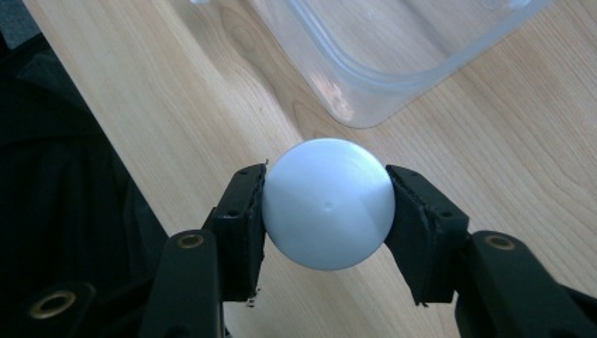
How far is pixel <185, 68> from me, looking through this camera, in centimeters? Answer: 23.8cm
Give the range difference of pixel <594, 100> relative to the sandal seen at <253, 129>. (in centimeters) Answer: not visible
Depth reading at pixel <97, 72>, in centimeters? Answer: 24.3cm
how far away is the white ball seen at <327, 204> from pixel <227, 251>
(in centimeters) Answer: 2.9cm
